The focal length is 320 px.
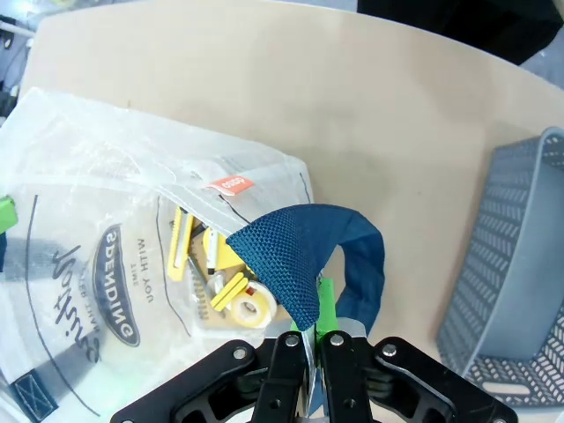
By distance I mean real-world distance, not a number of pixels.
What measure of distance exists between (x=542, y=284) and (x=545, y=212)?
98mm

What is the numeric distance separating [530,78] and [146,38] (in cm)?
58.7

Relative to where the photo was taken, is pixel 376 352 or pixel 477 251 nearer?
pixel 376 352

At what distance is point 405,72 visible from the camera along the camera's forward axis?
0.353 m

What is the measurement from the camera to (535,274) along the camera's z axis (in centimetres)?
32.7

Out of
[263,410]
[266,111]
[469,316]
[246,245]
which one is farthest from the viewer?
[266,111]

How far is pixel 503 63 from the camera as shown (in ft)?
1.023

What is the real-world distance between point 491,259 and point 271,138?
297mm

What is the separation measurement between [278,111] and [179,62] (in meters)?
0.182

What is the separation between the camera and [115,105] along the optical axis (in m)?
0.470

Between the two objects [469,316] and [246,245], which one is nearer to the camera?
[246,245]

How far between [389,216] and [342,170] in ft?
0.264

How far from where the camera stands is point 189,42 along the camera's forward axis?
16.77 inches

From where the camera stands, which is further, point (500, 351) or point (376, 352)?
point (500, 351)

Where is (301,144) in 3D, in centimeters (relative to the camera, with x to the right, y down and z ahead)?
(3.1, -9.6, 39.7)

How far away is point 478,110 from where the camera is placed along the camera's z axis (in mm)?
332

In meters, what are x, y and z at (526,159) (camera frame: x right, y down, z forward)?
(0.233, -0.058, 0.232)

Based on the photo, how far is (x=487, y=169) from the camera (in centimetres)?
33.7

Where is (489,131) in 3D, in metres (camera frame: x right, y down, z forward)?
(0.266, -0.112, 0.331)

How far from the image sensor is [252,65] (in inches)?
15.93

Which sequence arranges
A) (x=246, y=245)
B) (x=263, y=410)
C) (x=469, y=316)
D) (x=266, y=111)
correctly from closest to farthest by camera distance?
(x=263, y=410) < (x=246, y=245) < (x=469, y=316) < (x=266, y=111)

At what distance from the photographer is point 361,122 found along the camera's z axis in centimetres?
37.5

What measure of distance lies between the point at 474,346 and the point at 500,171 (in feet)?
0.627
